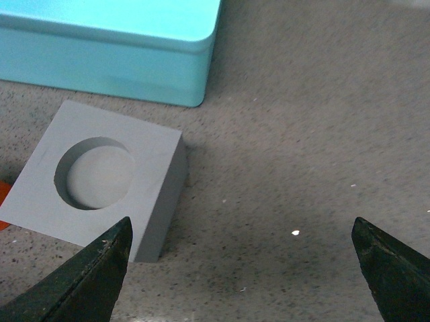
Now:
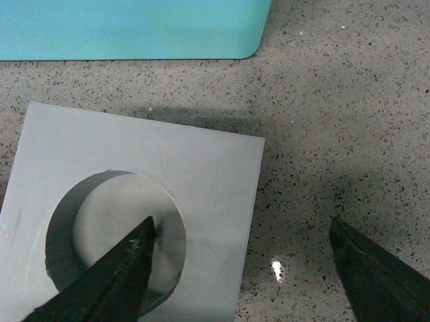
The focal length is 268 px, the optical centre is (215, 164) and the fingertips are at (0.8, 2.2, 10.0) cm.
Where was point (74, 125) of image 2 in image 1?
[86, 113]
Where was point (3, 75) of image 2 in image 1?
[30, 93]
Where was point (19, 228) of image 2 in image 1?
[43, 158]
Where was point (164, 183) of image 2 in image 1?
[128, 145]
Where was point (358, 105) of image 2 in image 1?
[257, 144]
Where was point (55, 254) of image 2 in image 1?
[59, 178]
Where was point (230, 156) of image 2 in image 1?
[163, 138]
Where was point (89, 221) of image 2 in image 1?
[80, 167]
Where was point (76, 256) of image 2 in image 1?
[67, 187]
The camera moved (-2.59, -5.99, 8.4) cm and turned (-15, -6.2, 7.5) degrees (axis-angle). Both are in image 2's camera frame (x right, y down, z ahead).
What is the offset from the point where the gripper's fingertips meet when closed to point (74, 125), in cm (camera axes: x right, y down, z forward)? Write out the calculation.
In image 1: (86, 113)
Lens distortion: small
Without the rotation = (86, 113) rotated by (15, 6.2, -7.5) degrees = (101, 56)
Parallax in y = 56 − 125 = -69 px
Pixels from centre = 56 − 164 = -108 px
Depth = (focal length × move down − pixels from centre × move ahead) / parallax = (268 × (-5.99) − (-108) × 8.4) / (-69) = (-1605.32 − (-907.2)) / (-69) = -698.12 / (-69) = 10.1 cm
Right of the camera = (x − centre x) × depth / focal length = (74 − 215) × 10.1 / 268 = -5.3 cm
Down from the camera = (y − centre y) × depth / focal length = (125 − 164) × 10.1 / 268 = -1.5 cm
From the fingertips = (right, down, depth) − fingertips = (-5.3, -1.5, 10.1) − (0.8, 2.2, 10.0) = (-6.1, -3.7, 0.1) cm
Between the fingers? no
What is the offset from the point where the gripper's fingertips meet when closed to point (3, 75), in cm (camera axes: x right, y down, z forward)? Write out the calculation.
In image 1: (30, 93)
Lens distortion: small
Without the rotation = (30, 93) rotated by (15, 6.2, -7.5) degrees = (43, 44)
Parallax in x = 43 − 3 = 40 px
Pixels from centre = 43 − 215 = -172 px
Depth = (focal length × move right − pixels from centre × move ahead) / parallax = (268 × (-2.59) − (-172) × 8.4) / 40 = (-694.12 − (-1444.8)) / 40 = 750.68 / 40 = 18.8 cm
Right of the camera ≈ -15.1 cm
Down from the camera ≈ -6.4 cm
From the fingertips = (right, down, depth) − fingertips = (-15.1, -6.4, 18.8) − (0.8, 2.2, 10.0) = (-15.9, -8.6, 8.8) cm
Between the fingers? no
